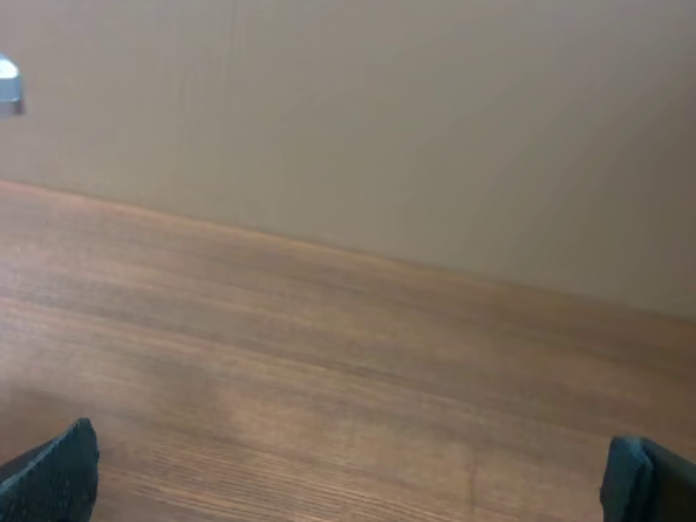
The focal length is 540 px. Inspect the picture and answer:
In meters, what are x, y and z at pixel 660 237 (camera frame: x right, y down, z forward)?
(0.346, -0.026, 0.584)

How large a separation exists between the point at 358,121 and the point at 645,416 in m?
0.391

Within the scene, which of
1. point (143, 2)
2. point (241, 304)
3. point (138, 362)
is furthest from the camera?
point (143, 2)

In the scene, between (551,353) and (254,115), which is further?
(254,115)

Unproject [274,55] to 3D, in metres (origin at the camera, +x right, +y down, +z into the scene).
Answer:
(-0.077, -0.215, 0.565)

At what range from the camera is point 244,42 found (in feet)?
1.849

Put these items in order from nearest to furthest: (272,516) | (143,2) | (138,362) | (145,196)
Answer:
1. (272,516)
2. (138,362)
3. (143,2)
4. (145,196)

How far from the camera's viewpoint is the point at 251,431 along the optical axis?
0.351 meters

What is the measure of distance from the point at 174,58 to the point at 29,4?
0.546 feet

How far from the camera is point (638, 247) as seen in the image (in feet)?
1.940

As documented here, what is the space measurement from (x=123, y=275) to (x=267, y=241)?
0.171 m

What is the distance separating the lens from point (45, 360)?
38.2cm

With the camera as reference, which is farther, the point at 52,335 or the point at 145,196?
the point at 145,196

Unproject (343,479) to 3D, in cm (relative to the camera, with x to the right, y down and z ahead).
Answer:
(-0.2, 13.4, 32.7)

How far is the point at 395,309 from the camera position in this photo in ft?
1.731

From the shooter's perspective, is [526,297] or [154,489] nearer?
[154,489]

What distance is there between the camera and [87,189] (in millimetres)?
658

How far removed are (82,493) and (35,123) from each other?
66.1 cm

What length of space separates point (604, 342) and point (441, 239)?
203 mm

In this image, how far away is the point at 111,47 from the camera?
0.585 m

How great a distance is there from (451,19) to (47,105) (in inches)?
18.19

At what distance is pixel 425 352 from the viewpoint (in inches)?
18.35

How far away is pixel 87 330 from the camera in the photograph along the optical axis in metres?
0.419
